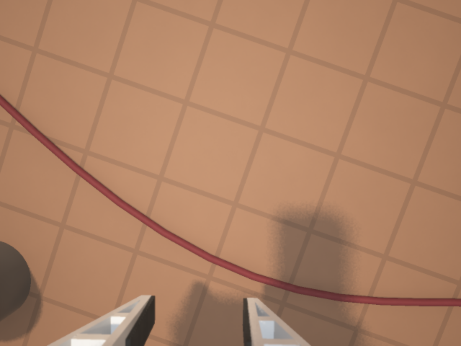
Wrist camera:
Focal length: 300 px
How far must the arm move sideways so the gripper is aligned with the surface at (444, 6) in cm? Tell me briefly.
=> Around 11.2 cm right.
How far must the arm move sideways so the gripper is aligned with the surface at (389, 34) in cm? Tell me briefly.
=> Around 8.6 cm right.
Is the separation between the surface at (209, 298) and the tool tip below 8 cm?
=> yes
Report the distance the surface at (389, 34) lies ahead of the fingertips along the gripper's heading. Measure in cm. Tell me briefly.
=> 4.9 cm ahead.
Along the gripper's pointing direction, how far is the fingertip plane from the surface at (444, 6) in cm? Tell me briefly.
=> 4.8 cm from the fingertips.
